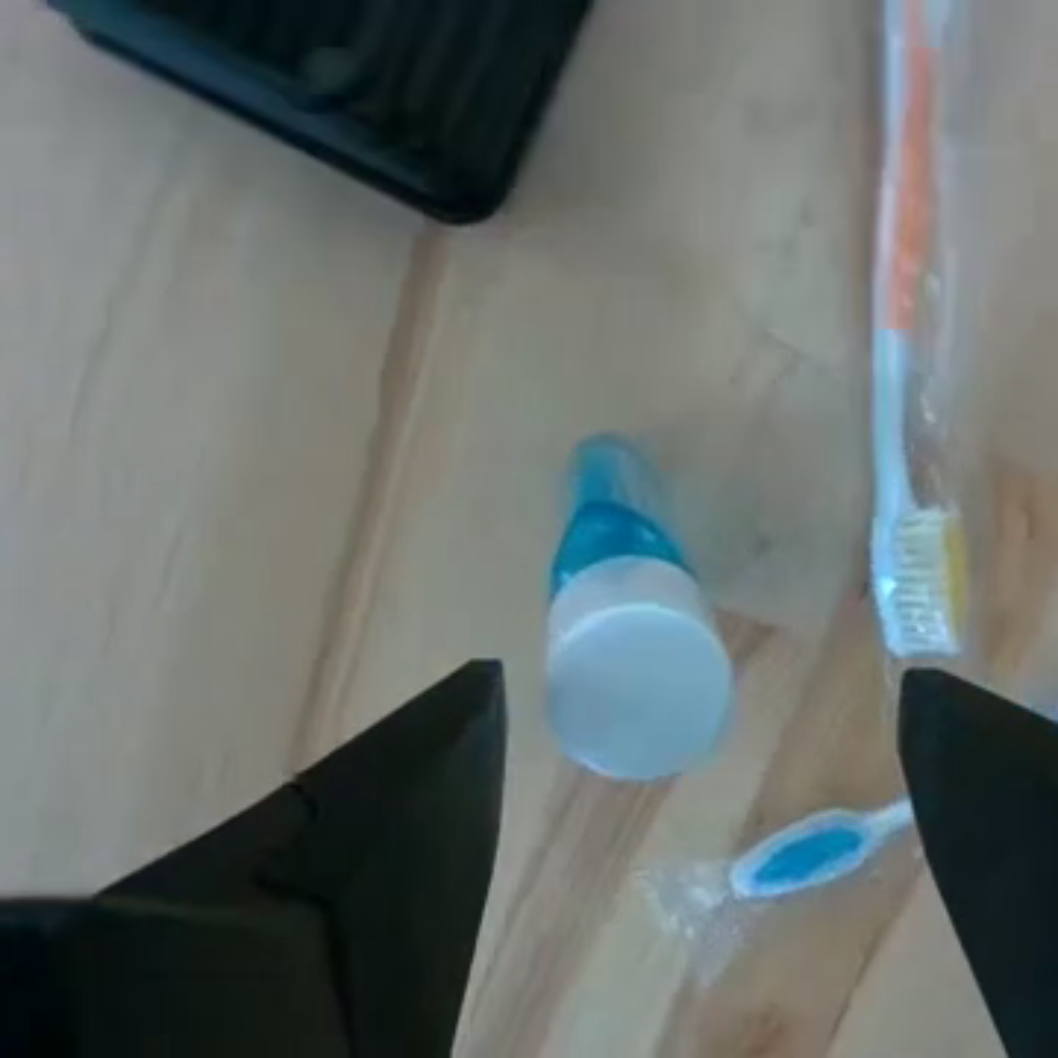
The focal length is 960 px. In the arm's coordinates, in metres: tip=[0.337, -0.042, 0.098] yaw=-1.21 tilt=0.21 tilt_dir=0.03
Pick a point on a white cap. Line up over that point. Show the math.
White cap: pixel (618, 612)
Going straight down, the gripper lands at: (707, 705)
Gap right in the image ≈ -0.010 m
Gap up in the image ≈ 0.012 m
Image right, in the arm's axes = (cos(yaw), sin(yaw)) = (cos(-1.21), sin(-1.21)) = (0.353, -0.936)
Image up, in the arm's axes = (-sin(yaw), cos(yaw)) = (0.936, 0.353)
Move = gap right × image right + gap up × image up = -0.010 × (0.353, -0.936) + 0.012 × (0.936, 0.353) = (0.008, 0.014) m
New position = tip + move = (0.337, -0.042) + (0.008, 0.014) = (0.345, -0.028) m
Distance to move = √(0.008² + 0.014²) = 0.016 m
Lined up to begin with (within 0.02 m)? 0.016 < 0.02, so yes
